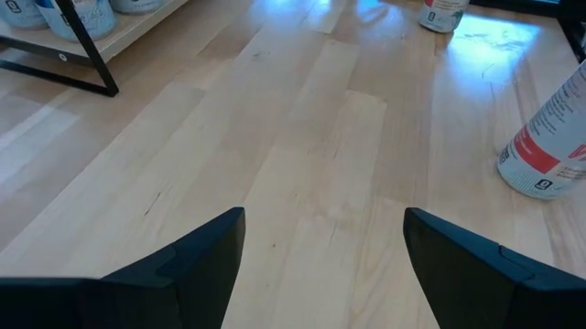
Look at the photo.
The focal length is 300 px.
[INFO] jaw alignment to the blue-white can at x=21, y=15: 27.0 cm to the left / 9.6 cm up
[INFO] remaining fingertip advance to the blue-white can at x=21, y=15: 21.3 cm
